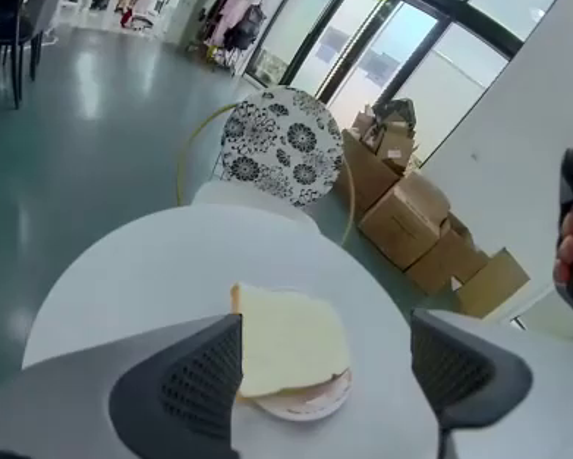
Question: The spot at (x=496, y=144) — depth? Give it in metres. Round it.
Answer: 1.65 metres

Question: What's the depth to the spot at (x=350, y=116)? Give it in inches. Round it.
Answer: 111 inches

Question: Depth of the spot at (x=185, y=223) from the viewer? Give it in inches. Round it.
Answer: 11 inches

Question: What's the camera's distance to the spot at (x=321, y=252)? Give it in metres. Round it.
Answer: 0.38 metres

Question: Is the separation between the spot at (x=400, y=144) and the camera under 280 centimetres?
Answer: yep

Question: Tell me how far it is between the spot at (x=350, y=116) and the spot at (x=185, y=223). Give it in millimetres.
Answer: 3159 millimetres

